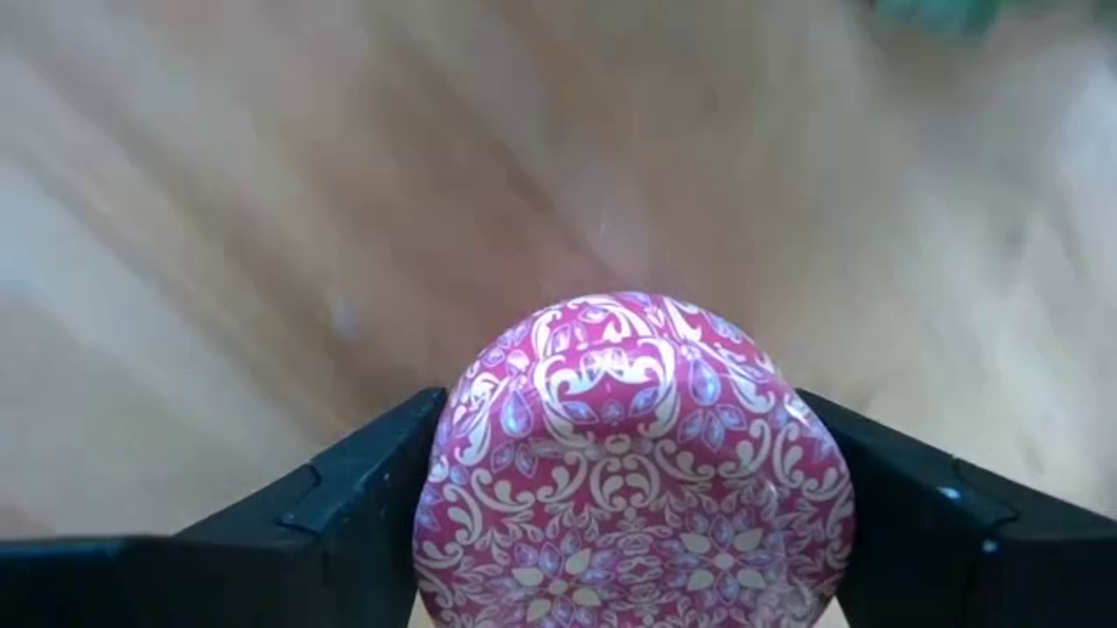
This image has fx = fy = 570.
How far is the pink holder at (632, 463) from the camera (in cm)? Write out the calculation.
Physical size ≈ 5.4 cm
Edges: (430, 460), (843, 460)
Size in pixels = 843 - 430 = 413 px
Distance = focal length × physical size / size in pixels = 570 × 5.4 / 413 = 7.5 cm
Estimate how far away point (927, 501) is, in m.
0.067
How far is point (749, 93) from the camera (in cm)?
10.1
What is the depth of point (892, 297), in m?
0.123
